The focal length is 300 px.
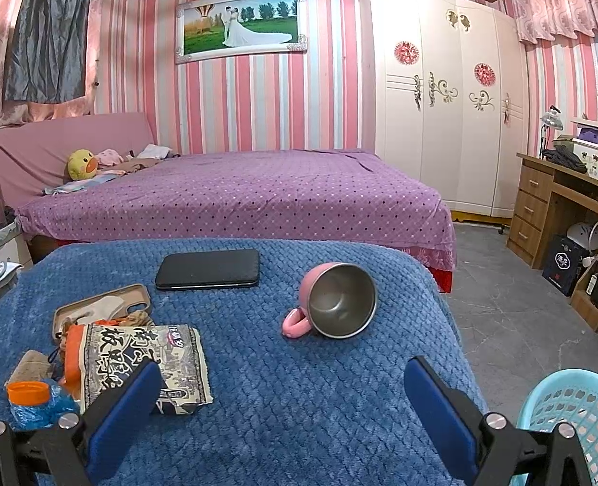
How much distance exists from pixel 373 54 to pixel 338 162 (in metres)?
1.15

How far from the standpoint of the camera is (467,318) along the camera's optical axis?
1097mm

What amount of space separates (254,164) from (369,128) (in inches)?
49.90

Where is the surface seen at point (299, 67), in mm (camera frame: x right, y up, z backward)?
(25, 1700, -2504)

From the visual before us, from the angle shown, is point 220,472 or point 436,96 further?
point 436,96

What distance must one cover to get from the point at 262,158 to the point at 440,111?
4.894 feet

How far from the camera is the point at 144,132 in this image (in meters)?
2.60

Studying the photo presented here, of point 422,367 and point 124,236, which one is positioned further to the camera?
point 124,236

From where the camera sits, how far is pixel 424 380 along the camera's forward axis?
90 millimetres

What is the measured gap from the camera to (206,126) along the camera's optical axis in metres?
2.74

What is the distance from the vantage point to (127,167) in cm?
184.4

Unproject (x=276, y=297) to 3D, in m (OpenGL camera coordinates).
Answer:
(-0.028, -0.070, -0.377)

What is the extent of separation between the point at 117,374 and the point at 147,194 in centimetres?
105.9

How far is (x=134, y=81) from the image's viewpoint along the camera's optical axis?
243.2 cm

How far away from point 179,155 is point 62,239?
5.928 ft

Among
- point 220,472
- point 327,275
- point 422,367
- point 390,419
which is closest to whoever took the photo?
point 422,367

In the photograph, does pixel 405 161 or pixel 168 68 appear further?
pixel 168 68

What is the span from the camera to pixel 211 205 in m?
1.02

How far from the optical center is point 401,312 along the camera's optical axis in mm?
331

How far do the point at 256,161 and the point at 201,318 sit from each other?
1.58 meters

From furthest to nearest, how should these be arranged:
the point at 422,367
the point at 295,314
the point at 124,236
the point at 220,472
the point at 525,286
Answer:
the point at 525,286 > the point at 124,236 > the point at 295,314 > the point at 220,472 > the point at 422,367

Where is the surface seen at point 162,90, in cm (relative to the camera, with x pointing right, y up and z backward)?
(-138.9, 164.5, -257.2)

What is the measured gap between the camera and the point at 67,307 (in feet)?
1.04
